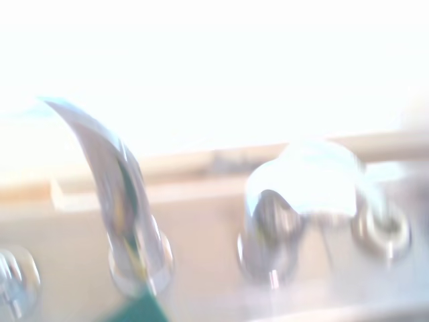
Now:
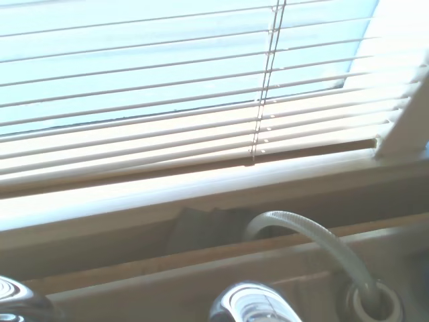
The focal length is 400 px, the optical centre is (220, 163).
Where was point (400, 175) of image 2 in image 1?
[418, 144]
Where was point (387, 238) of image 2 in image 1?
[402, 177]
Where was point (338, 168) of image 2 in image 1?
[361, 131]
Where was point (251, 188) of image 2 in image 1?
[279, 143]
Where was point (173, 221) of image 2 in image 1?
[207, 167]
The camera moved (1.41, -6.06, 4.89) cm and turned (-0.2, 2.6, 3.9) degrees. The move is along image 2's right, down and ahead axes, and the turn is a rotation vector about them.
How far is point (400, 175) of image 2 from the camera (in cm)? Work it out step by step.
In image 1: (418, 144)
Lens distortion: small
Corrected for the turn = (418, 144) rotated by (0.2, -2.6, -3.9) degrees = (394, 130)
Shift in y = 130 − 175 = -45 px
Pixels from centre = 130 − 163 = -33 px
Depth = (focal length × move down − pixels from centre × move ahead) ÷ shift = (400 × (-6.06) − (-33) × 4.89) ÷ (-45) = (-2424 − (-161.37)) ÷ (-45) = -2262.63 ÷ (-45) = 50.3 cm
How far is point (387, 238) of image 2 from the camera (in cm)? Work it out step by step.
In image 1: (402, 177)
Lens distortion: small
Corrected for the turn = (402, 177) rotated by (0.2, -2.6, -3.9) degrees = (381, 164)
Shift in y = 164 − 238 = -74 px
Pixels from centre = 164 − 163 = 1 px
Depth = (focal length × move down − pixels from centre × move ahead) ÷ shift = (400 × (-6.06) − 1 × 4.89) ÷ (-74) = (-2424 − 4.89) ÷ (-74) = -2428.89 ÷ (-74) = 32.8 cm
